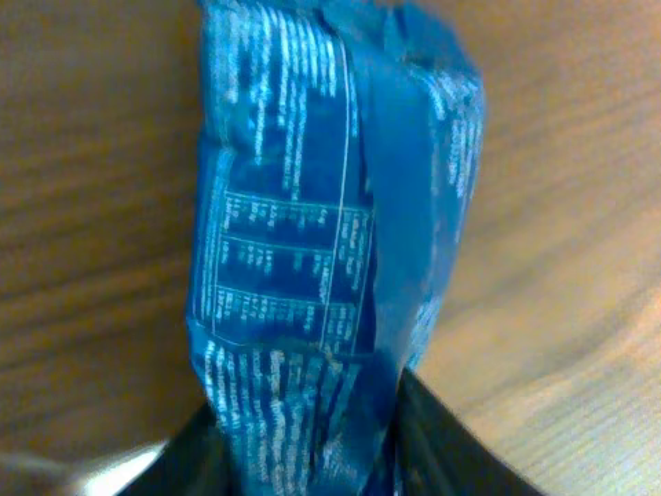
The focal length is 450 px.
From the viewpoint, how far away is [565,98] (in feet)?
0.40

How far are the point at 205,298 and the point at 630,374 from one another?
15.3cm

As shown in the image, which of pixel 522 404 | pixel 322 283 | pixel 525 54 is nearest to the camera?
pixel 322 283

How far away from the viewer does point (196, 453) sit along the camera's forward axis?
62 millimetres

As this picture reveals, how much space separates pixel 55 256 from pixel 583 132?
0.13 m

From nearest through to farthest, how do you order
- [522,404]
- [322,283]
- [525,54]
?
[322,283]
[525,54]
[522,404]

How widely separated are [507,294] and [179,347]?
8.8 centimetres

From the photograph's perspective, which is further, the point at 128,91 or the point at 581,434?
the point at 581,434

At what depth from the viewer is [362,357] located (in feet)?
0.24

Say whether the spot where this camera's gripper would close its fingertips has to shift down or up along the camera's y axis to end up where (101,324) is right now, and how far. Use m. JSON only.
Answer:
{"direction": "up", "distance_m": 0.020}

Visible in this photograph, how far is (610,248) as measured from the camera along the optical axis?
0.14 metres

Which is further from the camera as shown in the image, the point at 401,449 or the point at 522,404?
the point at 522,404

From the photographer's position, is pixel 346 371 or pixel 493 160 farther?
pixel 493 160

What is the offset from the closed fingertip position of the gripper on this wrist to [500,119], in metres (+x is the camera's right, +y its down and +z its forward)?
(0.049, -0.067, 0.020)

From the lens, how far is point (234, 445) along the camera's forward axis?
0.07 metres

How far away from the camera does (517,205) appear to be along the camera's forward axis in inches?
4.80

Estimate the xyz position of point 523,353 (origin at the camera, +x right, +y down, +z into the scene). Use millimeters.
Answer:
(56, 31, 133)

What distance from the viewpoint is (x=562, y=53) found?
119 millimetres

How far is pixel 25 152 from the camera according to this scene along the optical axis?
0.07 meters

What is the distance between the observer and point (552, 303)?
5.31 inches

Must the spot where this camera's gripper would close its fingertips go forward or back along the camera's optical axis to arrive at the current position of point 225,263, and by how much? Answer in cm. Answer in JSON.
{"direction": "back", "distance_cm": 2.7}

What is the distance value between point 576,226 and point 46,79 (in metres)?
0.14

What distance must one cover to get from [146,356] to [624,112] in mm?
143

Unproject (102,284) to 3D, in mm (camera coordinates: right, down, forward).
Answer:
(-44, 7, 83)

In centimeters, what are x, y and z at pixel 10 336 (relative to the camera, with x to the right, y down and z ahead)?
(-5.9, 1.6, 7.8)

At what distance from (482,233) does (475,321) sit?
0.02 metres

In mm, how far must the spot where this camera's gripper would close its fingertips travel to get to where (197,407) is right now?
23
